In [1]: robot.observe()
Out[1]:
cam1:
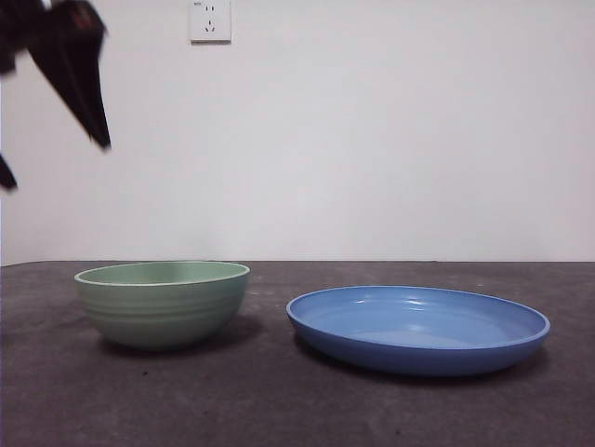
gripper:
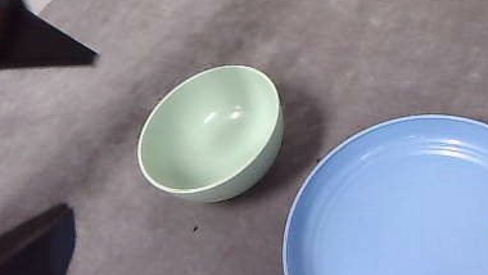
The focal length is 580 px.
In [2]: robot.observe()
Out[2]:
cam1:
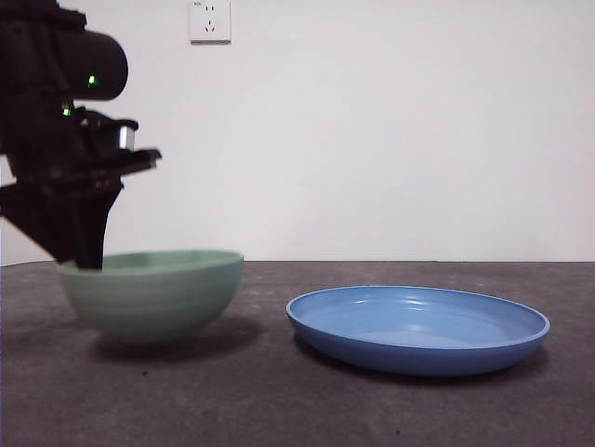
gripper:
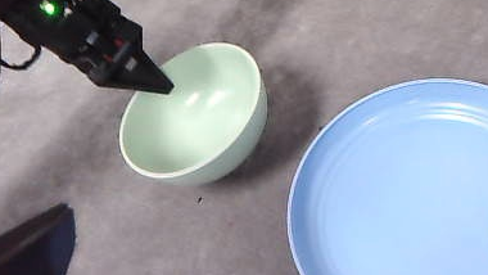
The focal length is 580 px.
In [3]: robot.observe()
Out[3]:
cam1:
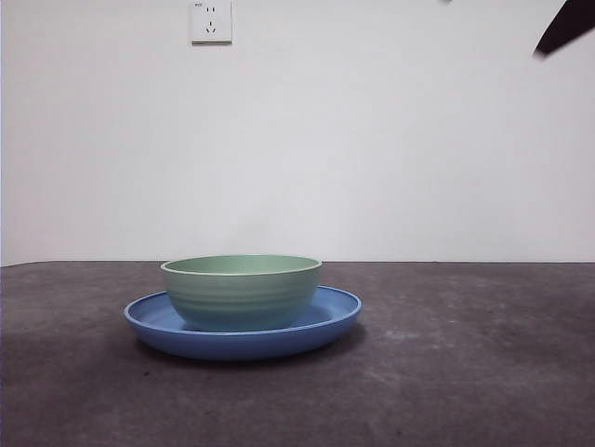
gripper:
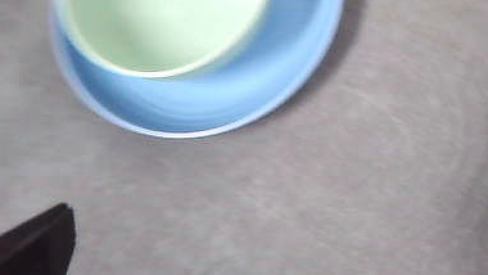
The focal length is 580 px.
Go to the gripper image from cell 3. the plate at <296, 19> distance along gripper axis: 261mm
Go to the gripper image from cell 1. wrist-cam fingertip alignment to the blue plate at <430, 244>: 103mm to the right, 187mm down
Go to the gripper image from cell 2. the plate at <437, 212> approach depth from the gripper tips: 243mm
